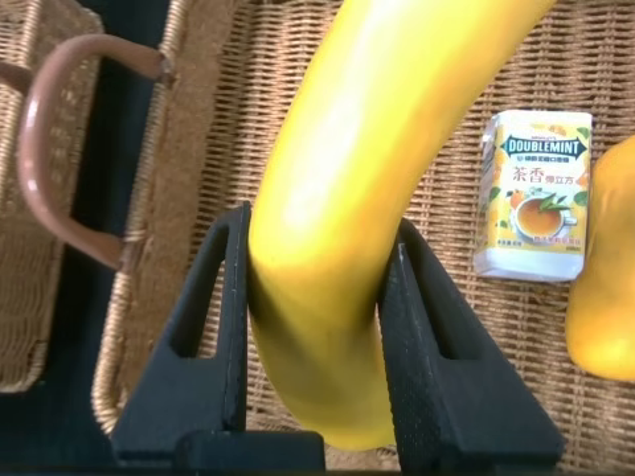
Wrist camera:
**Question:** Depth-wise, which is further back, the banana at x=388, y=158 or point x=73, y=135?
**Answer:** point x=73, y=135

**Question:** Is point x=554, y=21 further back in the scene than point x=595, y=434?
**Answer:** yes

**Question:** In this picture, how far from the camera is point x=175, y=286? (in centimetres)
**Answer:** 26.2 centimetres

**Question:** camera to point x=311, y=146 distance pls
(in centimetres)
**Answer:** 9.3 centimetres

**Question:** Is the distance from the camera to point x=393, y=115 smaller than the distance from the camera to point x=177, y=106?
**Answer:** yes

**Question:** how far is point x=177, y=106 from the banana at x=388, y=158 in real life
(in centimetres)
**Answer:** 19.2 centimetres

